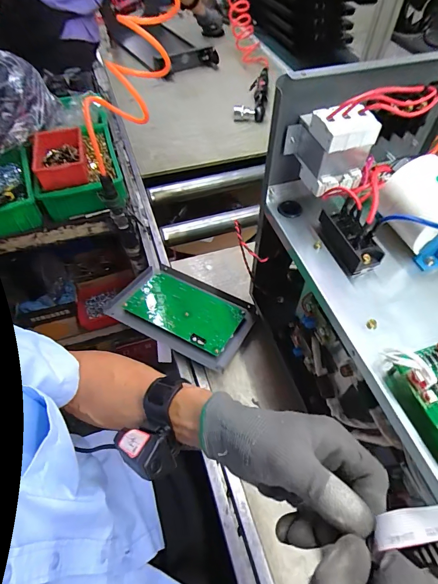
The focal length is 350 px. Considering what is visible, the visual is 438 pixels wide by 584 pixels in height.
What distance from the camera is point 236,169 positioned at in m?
0.906

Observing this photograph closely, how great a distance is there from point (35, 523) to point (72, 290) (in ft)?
2.821

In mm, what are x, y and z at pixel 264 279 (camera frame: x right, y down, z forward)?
(74, -20, 566)

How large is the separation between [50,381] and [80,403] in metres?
0.054

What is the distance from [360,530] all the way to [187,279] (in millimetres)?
500

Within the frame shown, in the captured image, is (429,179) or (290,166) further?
(290,166)

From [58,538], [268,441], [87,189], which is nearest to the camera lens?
[268,441]

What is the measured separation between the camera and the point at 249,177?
90.9cm

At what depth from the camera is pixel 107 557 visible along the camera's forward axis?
0.375 meters

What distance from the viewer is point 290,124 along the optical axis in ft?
1.229

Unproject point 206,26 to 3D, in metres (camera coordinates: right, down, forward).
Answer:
(-0.044, -0.978, 1.273)

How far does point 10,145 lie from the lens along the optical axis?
0.724 meters

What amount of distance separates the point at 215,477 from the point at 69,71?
1214 millimetres

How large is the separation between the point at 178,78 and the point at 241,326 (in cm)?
93.3

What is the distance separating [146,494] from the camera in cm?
54.4

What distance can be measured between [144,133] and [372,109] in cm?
75.7

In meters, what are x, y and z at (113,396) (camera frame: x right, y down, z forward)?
(-0.114, 0.113, 0.374)

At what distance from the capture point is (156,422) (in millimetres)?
339

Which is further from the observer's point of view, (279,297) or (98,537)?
(279,297)

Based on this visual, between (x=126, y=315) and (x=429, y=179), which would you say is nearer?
(x=429, y=179)

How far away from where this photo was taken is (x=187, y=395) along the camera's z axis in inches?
13.12

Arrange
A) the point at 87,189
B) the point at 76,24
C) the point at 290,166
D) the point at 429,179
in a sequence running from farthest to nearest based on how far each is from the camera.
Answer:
the point at 76,24, the point at 87,189, the point at 290,166, the point at 429,179

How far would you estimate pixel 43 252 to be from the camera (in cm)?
109.4
